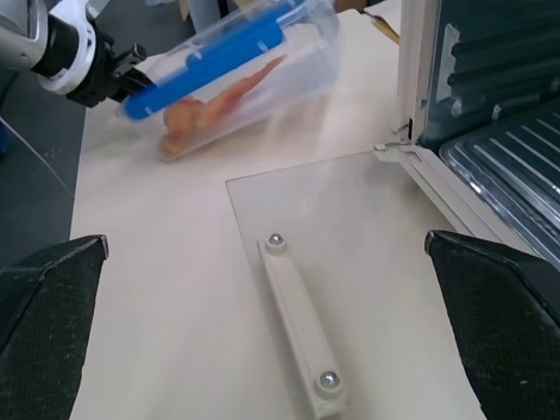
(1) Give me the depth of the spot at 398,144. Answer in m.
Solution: 0.364 metres.
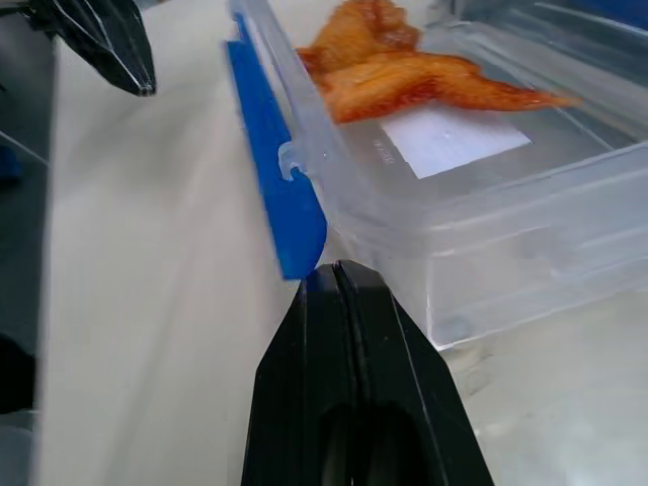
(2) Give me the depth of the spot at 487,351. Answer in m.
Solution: 0.133 metres.
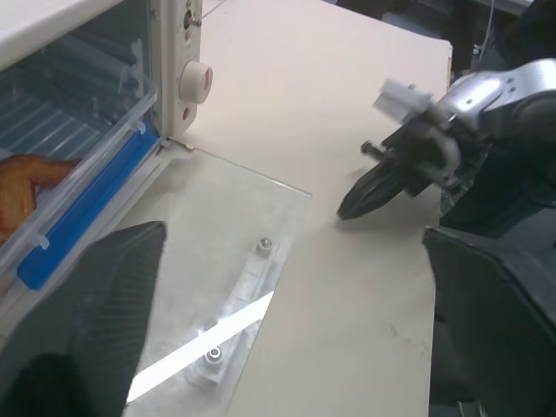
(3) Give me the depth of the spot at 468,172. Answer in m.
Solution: 0.364 metres.
